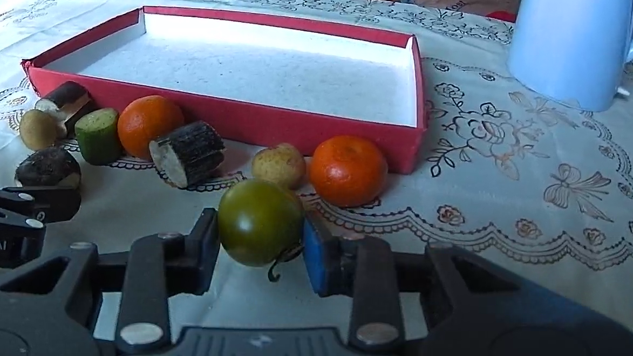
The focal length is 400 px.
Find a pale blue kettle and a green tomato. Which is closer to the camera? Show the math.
Pale blue kettle: at (572, 45), depth ~ 32.0 cm
Green tomato: at (260, 218), depth ~ 13.2 cm
Depths: 13.2 < 32.0
Answer: green tomato
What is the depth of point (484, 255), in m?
0.184
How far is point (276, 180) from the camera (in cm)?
22.1
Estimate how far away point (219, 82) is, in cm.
35.3
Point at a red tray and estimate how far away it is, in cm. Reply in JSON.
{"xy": [266, 79], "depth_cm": 35.8}
